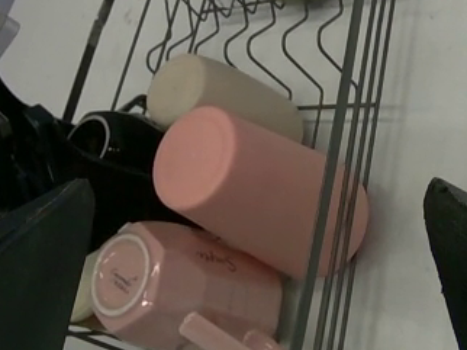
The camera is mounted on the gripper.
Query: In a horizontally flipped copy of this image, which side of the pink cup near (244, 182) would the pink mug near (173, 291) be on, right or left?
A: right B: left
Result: A
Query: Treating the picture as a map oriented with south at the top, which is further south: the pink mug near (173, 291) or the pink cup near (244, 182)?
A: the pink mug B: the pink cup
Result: B
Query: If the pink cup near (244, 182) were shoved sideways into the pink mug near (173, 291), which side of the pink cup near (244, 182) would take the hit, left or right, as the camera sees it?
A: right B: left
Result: B
